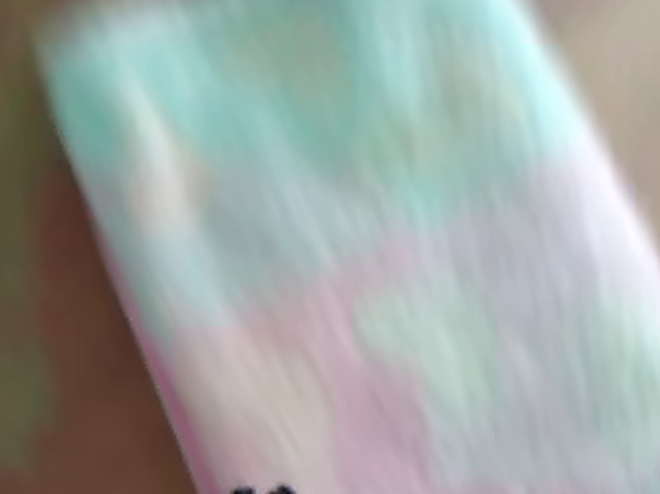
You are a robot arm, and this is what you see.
pixel column 495, row 126 z distance from camera ... 266 mm
distance from pixel column 148, row 215 to pixel column 155, row 117 ... 27 mm
pixel column 18, row 270 depth estimate ... 257 mm
Distance (pixel column 495, row 126, pixel column 58, row 301) ... 122 mm
range pixel column 102, row 398 to pixel column 367, row 384 ... 68 mm
pixel column 58, row 301 z distance from camera ... 256 mm
